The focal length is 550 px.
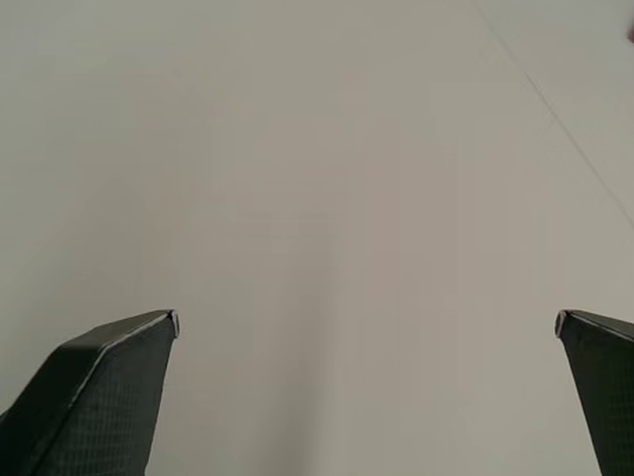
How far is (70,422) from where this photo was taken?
62mm

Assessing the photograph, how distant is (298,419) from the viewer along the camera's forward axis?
0.593 feet

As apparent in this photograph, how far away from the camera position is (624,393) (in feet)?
0.251

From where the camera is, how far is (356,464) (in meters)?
0.177

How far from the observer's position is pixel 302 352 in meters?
0.197

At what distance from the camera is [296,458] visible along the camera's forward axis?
0.563ft

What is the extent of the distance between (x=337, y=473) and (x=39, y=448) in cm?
13.2

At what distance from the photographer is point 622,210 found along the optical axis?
30.9cm

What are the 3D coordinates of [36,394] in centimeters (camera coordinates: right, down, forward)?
(-3.3, 1.9, 6.5)

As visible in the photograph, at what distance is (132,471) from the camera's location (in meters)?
0.079

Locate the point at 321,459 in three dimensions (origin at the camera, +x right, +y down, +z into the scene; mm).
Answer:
(2, 72, 174)

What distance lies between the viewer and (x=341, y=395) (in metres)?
0.191

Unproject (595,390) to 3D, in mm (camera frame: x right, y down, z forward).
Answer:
(46, 25, 86)
